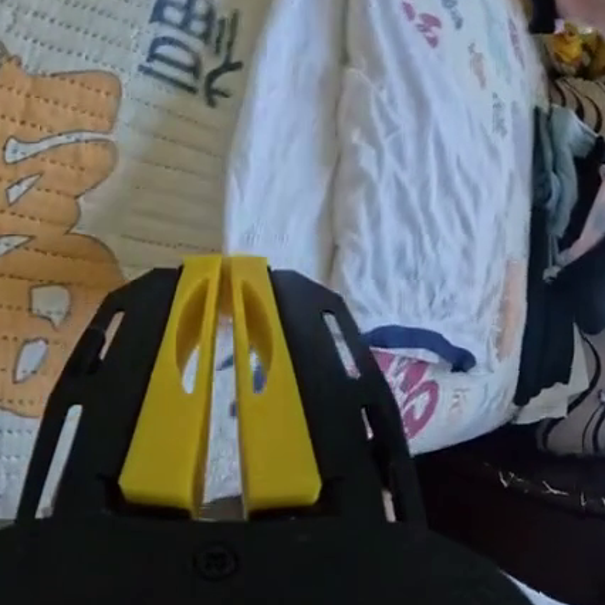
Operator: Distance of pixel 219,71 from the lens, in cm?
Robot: around 20.8cm
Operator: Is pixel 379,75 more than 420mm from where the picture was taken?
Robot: no
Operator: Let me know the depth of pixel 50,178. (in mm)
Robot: around 153mm
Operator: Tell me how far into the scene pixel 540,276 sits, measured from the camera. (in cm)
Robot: around 78.9cm
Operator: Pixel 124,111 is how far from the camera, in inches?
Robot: around 6.8in
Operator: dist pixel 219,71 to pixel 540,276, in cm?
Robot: around 81.0cm
